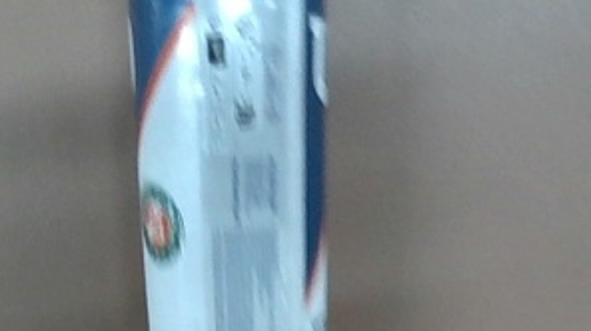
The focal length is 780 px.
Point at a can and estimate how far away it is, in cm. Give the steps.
Position in the image: (228, 218)
Endpoints: (139, 223), (323, 222)
Size in the image = sqrt((323 - 139)^2 + (223 - 222)^2) = 184 px
Physical size: about 6.7 cm
Distance from the camera = focal length * physical size / size in the image = 780 * 6.7 / 184 = 28.4 cm
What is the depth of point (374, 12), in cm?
31.5
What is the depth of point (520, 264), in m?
0.35
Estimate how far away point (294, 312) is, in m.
0.29
